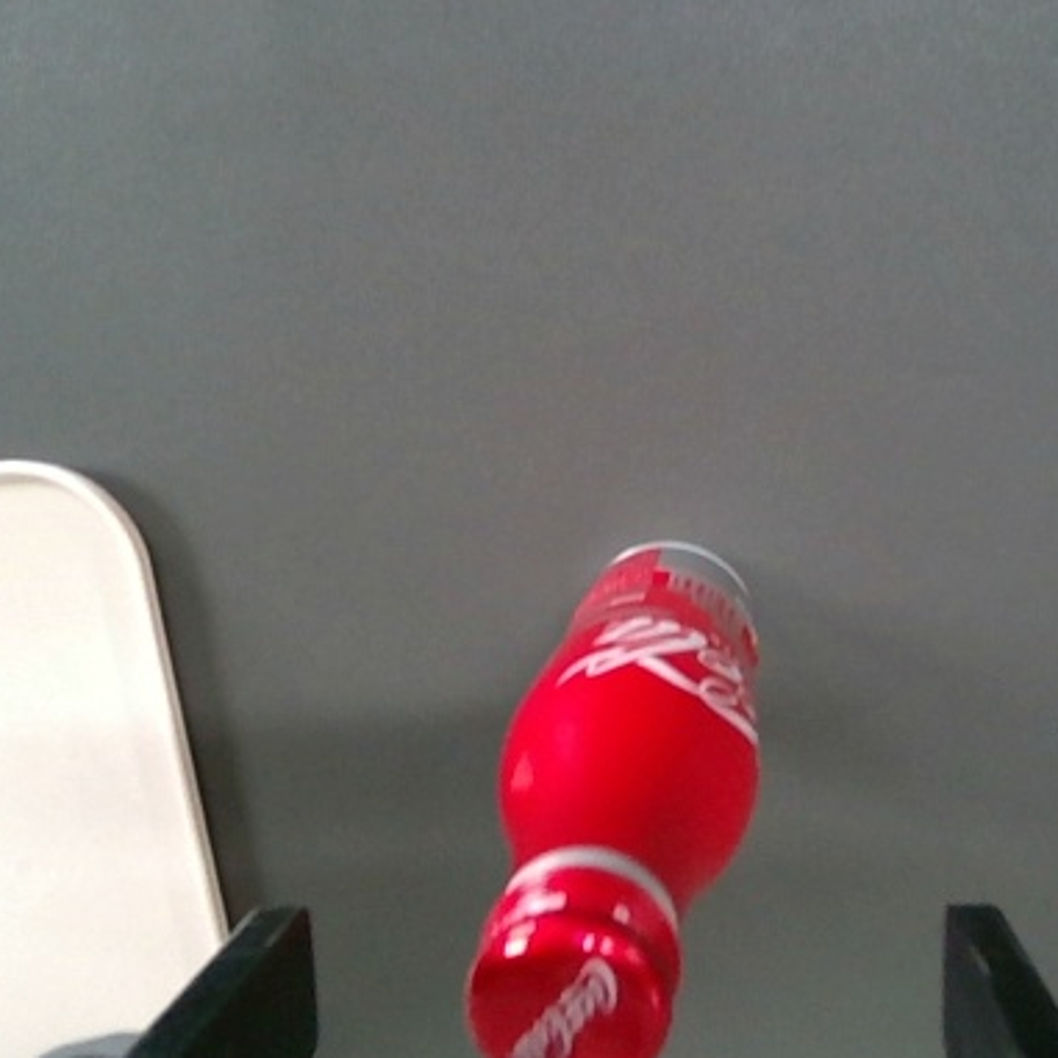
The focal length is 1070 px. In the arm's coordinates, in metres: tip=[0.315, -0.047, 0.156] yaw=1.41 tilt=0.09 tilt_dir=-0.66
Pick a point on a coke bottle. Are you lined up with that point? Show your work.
Coke bottle: at (631, 742)
Going straight down, the gripper lands at: (618, 923)
Offset right in the picture ~ -0.001 m
Offset up in the picture ~ 0.014 m
Picture right, in the arm's axes = (cos(yaw), sin(yaw)) = (cos(1.41), sin(1.41)) = (0.160, 0.987)
Picture up, in the arm's axes = (-sin(yaw), cos(yaw)) = (-0.987, 0.160)
Move = offset right * picture right + offset up * picture up = -0.001 * (0.160, 0.987) + 0.014 * (-0.987, 0.160) = (-0.014, 0.001) m
Goal = tip + move = (0.315, -0.047) + (-0.014, 0.001) = (0.301, -0.046) m
Distance to move = sqrt((-0.014)**2 + 0.001**2) = 0.014 m
Lined up (within 0.02 m)? 0.014 < 0.02, so yes
